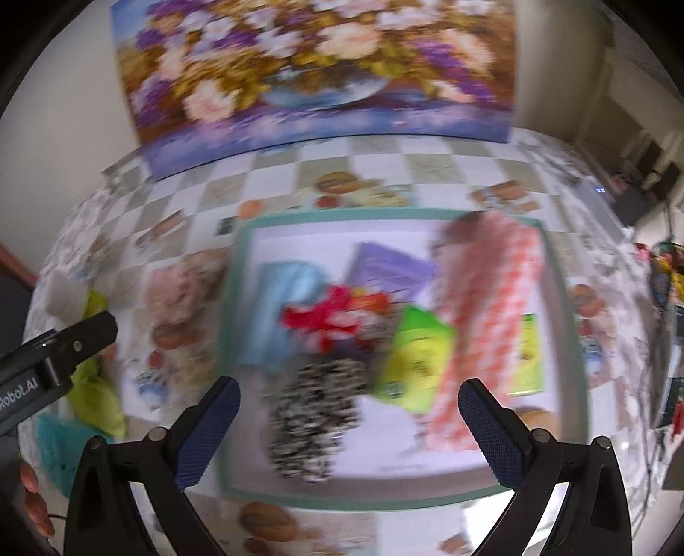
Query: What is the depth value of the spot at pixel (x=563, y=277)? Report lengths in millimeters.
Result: 178
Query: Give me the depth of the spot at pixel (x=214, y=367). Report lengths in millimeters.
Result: 202
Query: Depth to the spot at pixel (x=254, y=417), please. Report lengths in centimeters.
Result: 18.1
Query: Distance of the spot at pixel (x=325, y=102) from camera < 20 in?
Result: yes
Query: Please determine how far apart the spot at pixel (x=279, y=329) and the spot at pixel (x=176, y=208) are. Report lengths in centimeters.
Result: 26.0
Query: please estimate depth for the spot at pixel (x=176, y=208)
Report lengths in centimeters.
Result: 28.9
